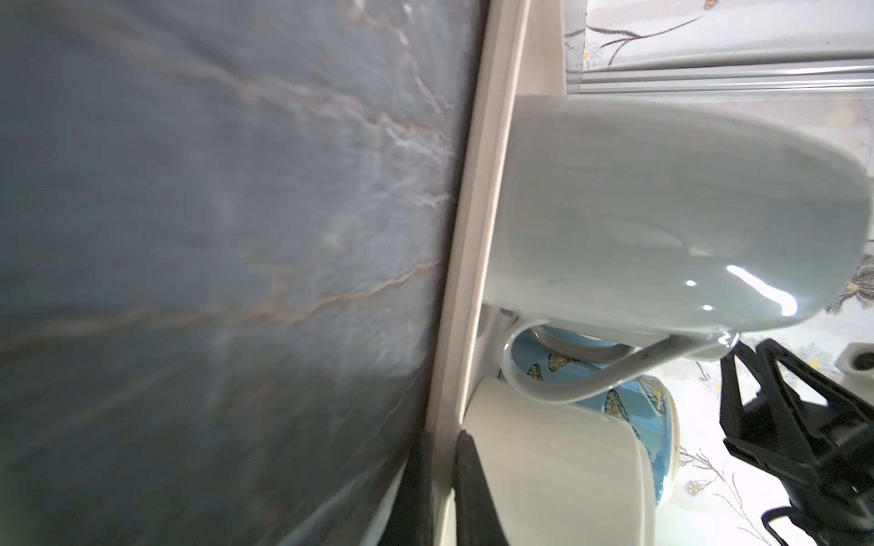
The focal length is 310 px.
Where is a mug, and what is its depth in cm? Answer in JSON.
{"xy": [681, 224], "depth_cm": 7.7}
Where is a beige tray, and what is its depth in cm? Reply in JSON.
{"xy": [517, 55], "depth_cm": 8.1}
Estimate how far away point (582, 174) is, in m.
0.085
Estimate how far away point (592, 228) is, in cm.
8.5
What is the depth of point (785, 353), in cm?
24.4
